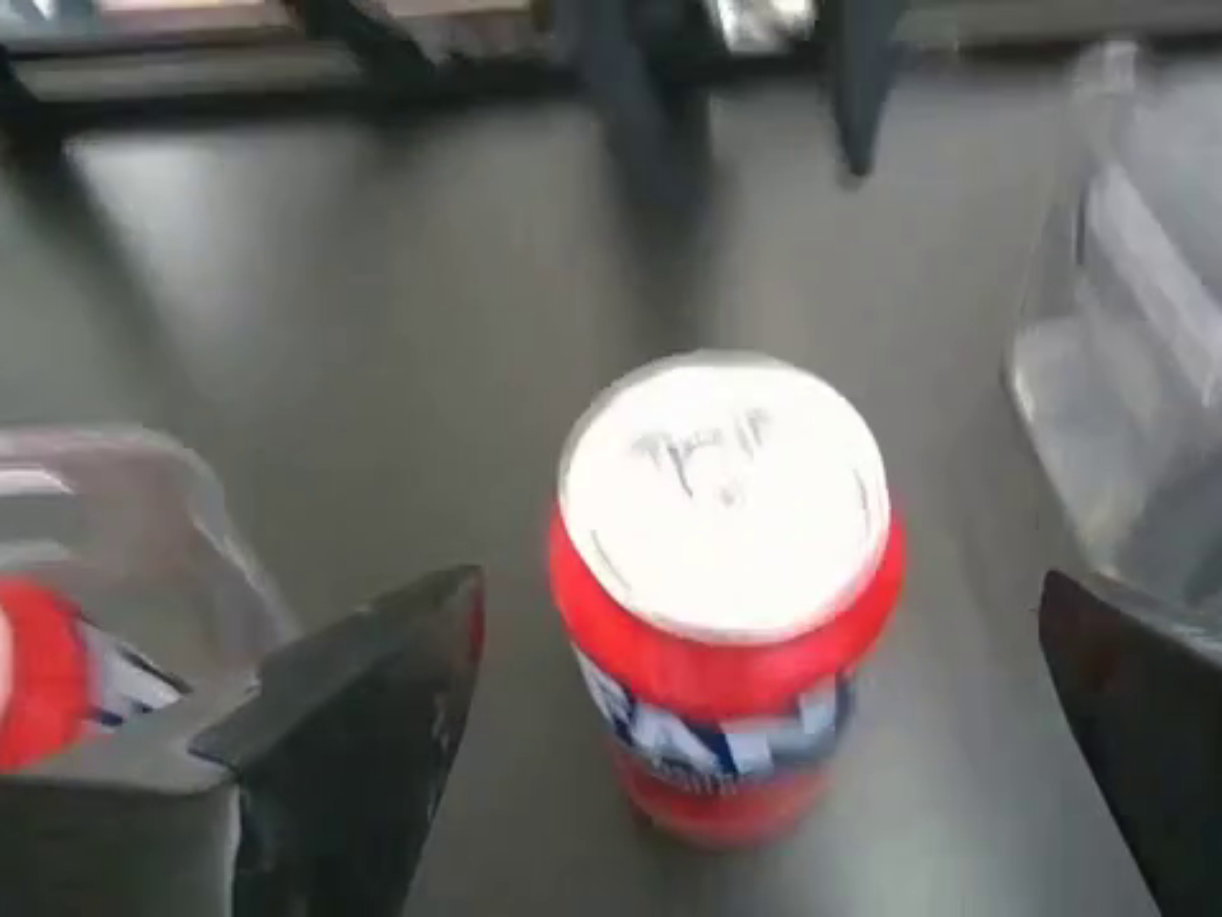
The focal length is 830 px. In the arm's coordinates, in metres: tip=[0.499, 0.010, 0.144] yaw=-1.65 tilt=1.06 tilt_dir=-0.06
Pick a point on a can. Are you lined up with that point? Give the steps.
Can: pixel (724, 599)
Where the gripper would land if lowered straight down: (760, 673)
Offset right in the picture ≈ -0.006 m
Offset up in the picture ≈ 0.007 m
Picture right, in the arm's axes = (cos(yaw), sin(yaw)) = (cos(-1.65), sin(-1.65)) = (-0.079, -0.997)
Picture up, in the arm's axes = (-sin(yaw), cos(yaw)) = (0.997, -0.079)
Move = offset right · picture right + offset up · picture up = -0.006 · (-0.079, -0.997) + 0.007 · (0.997, -0.079) = (0.007, 0.005) m
Goal = tip + move = (0.499, 0.010) + (0.007, 0.005) = (0.506, 0.015) m
Length of the move = √(0.007² + 0.005²) = 0.009 m
Lined up (within 0.02 m)? 0.009 < 0.02, so yes
